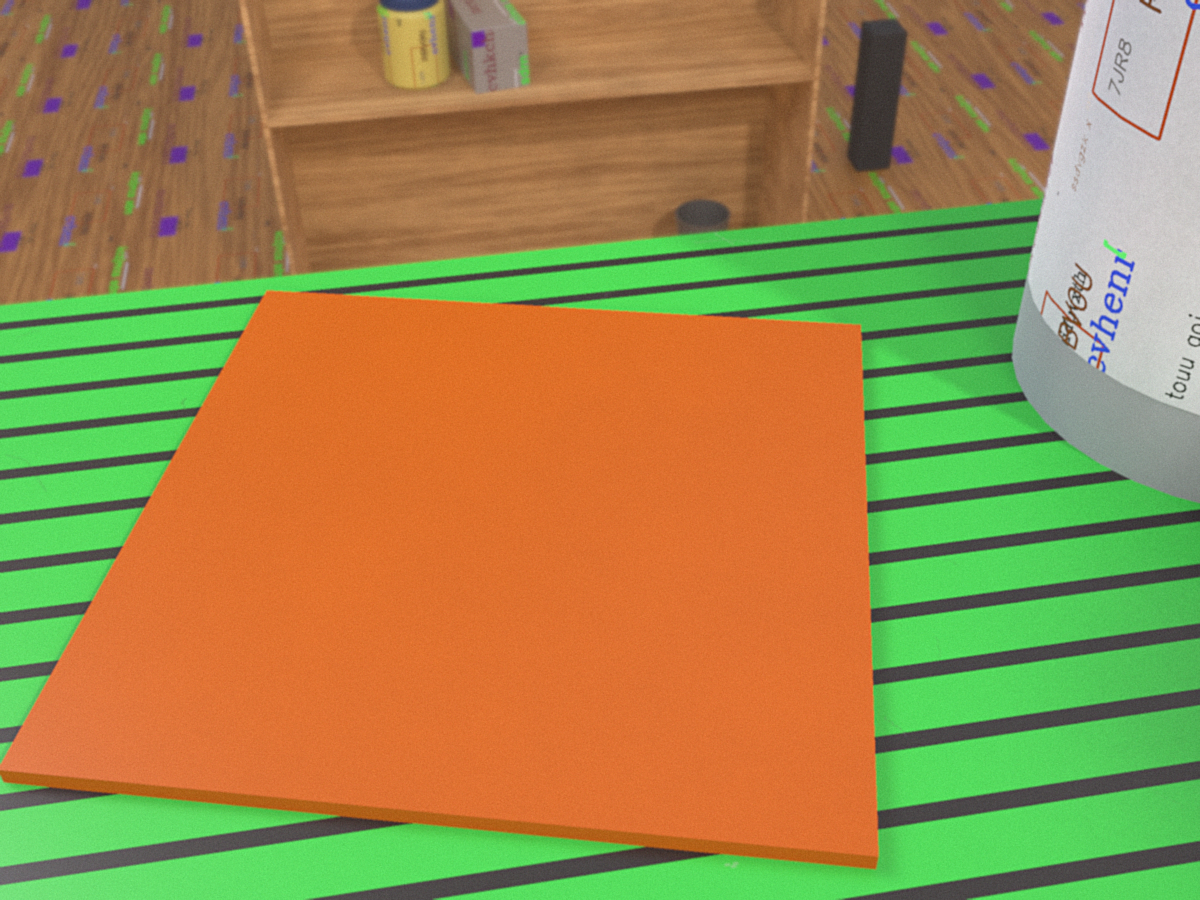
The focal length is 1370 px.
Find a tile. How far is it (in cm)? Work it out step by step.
Location: (498, 584)
Opposite edges: (135, 524), (869, 597)
Size in pixels = √((869 − 135)² + (597 − 524)²) = 738 px
Physical size ≈ 10.2 cm
Depth = focal length × physical size ÷ size in pixels = 1370 × 10.2 ÷ 738 = 18.9 cm
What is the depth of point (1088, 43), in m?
0.186
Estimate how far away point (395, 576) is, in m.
0.185
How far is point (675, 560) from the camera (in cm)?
18.7
